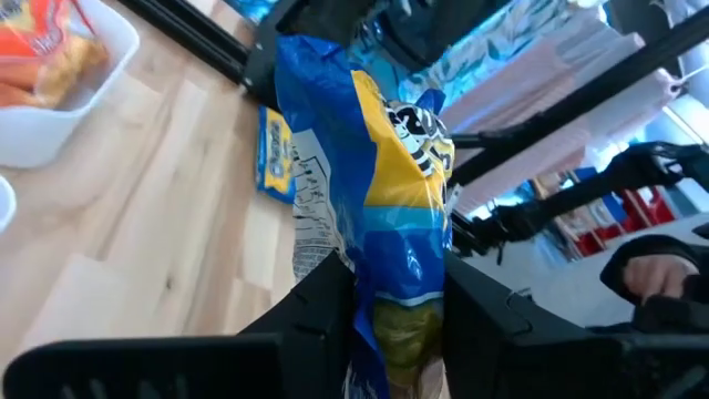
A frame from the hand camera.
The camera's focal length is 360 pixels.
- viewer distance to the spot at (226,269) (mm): 355
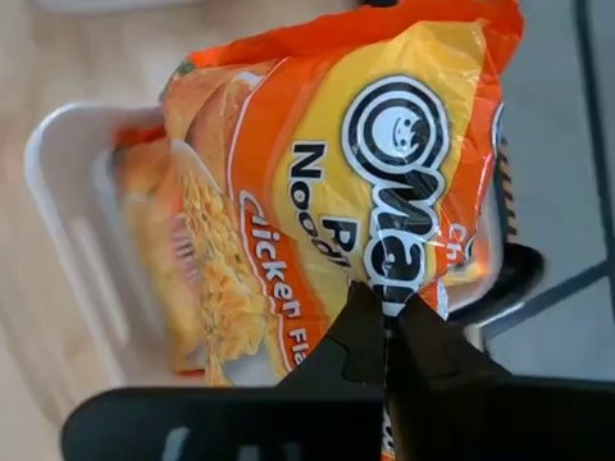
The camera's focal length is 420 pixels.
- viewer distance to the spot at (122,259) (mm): 228
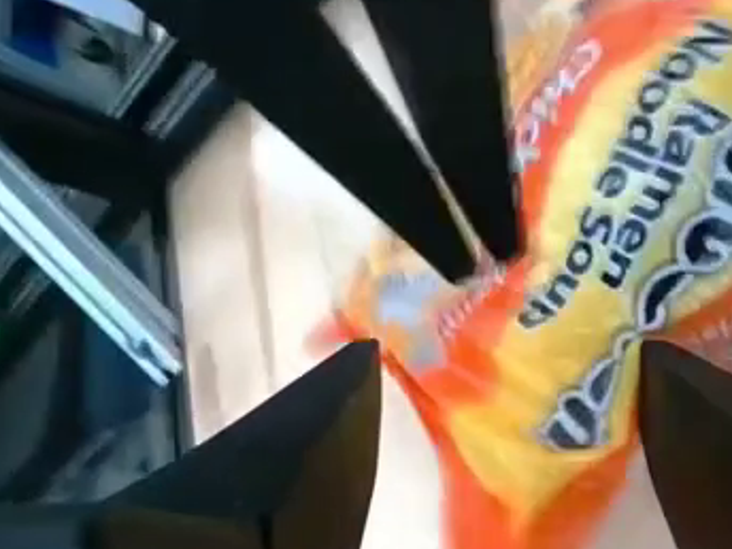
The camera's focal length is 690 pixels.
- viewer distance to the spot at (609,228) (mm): 106
